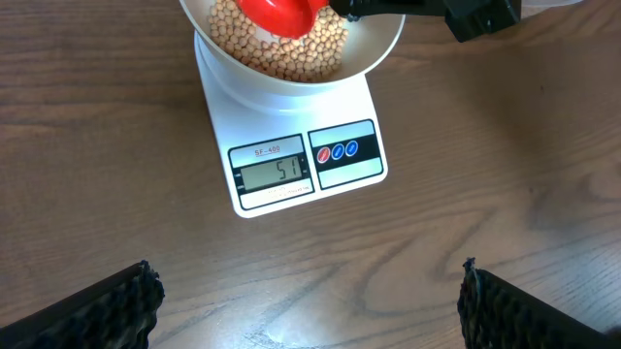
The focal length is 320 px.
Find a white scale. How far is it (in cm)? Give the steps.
Location: (301, 145)
Edges: (214, 127), (368, 89)
Span in pixels = sqrt((368 - 214)^2 + (127 - 89)^2) = 159 px
Physical span ≈ 14.9 cm
Depth = focal length * physical span / span in pixels = 320 * 14.9 / 159 = 30.0 cm
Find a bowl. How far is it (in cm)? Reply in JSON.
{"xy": [375, 30], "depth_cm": 24.9}
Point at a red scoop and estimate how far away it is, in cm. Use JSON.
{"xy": [285, 17], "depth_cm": 23.9}
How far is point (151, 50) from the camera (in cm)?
28.2
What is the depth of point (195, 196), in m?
0.275
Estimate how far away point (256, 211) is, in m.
0.274
